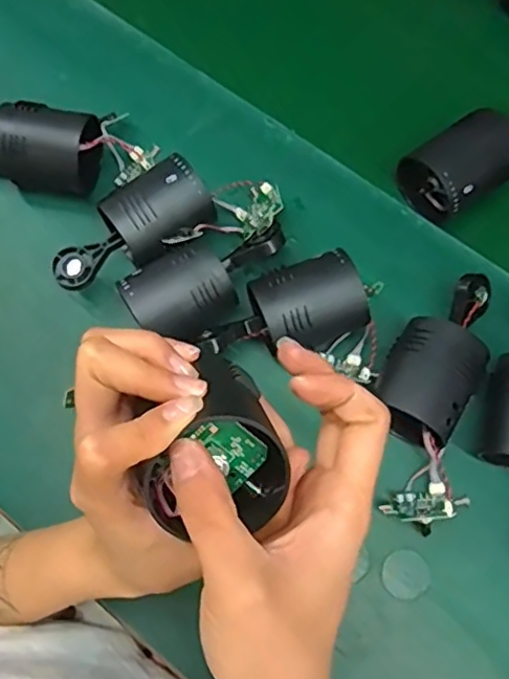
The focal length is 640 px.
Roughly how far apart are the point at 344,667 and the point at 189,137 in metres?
0.387

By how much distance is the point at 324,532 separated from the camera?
227 millimetres

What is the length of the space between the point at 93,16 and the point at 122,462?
448 millimetres

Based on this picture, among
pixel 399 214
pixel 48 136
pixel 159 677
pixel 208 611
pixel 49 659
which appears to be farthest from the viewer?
pixel 399 214

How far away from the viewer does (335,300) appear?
40.2 cm

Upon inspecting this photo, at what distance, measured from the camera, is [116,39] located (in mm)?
519

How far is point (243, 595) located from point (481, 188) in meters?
0.348

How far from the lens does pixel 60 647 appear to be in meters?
0.325

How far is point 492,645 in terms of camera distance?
1.304ft

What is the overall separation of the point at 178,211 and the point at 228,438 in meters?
0.218

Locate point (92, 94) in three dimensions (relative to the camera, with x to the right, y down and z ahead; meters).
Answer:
(-0.130, -0.194, 0.505)

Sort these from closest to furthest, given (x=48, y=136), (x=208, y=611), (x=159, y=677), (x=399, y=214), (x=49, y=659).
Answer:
(x=208, y=611), (x=49, y=659), (x=159, y=677), (x=48, y=136), (x=399, y=214)

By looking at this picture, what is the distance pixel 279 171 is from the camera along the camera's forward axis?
1.604ft

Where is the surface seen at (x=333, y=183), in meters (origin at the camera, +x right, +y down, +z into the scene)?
(0.058, -0.117, 0.488)

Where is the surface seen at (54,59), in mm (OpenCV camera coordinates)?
(-162, -225, 510)

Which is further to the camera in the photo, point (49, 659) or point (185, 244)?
point (185, 244)

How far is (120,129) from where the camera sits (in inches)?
19.40

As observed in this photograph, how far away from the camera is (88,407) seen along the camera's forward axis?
0.238m

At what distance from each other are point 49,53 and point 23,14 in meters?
0.047

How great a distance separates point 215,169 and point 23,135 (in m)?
0.140

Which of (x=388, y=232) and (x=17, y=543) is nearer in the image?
(x=17, y=543)

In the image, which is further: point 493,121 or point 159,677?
point 493,121

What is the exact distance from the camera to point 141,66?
514mm
